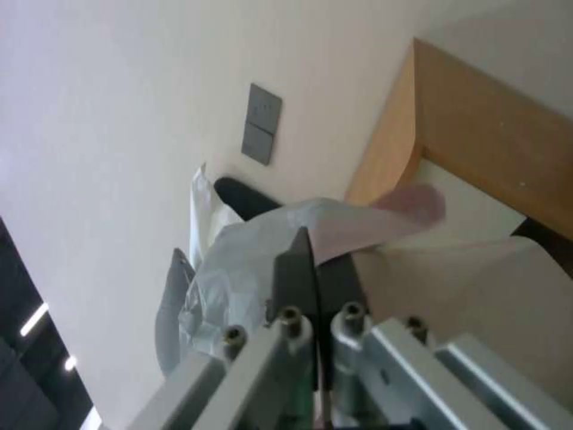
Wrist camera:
<question>Depth to the surface at 343,79, please. Report lengths in cm.</question>
<answer>roughly 70.0 centimetres</answer>
<question>Depth to the surface at 522,54, please. Report lengths in cm.</question>
<answer>roughly 56.8 centimetres</answer>
<question>Depth to the surface at 169,136, please. Report lengths in cm.</question>
<answer>roughly 95.6 centimetres</answer>
<question>Depth to the surface at 216,158, please. Report lengths in cm.</question>
<answer>roughly 94.4 centimetres</answer>
<question>Depth to the surface at 121,46, please. Report lengths in cm.</question>
<answer>roughly 85.0 centimetres</answer>
<question>Depth to the surface at 106,217, please. Report lengths in cm.</question>
<answer>roughly 131.1 centimetres</answer>
<question>What's the depth to the surface at 114,231? Report lengths in cm.</question>
<answer>roughly 134.6 centimetres</answer>
